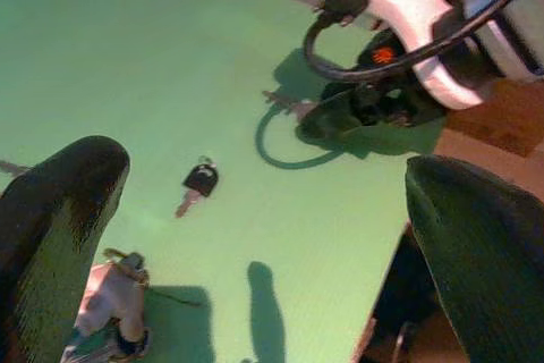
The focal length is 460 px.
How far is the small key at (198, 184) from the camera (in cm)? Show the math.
Physical span ~ 4.2 cm
Opposite edges: (177, 217), (212, 164)
Apparent span = sqrt((212 - 177)**2 + (217 - 164)**2) = 64 px
Depth = focal length * physical span / apparent span = 460 * 4.2 / 64 = 30.2 cm
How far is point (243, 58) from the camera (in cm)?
38.5
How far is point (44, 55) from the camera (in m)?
0.385
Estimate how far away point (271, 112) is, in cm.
34.8
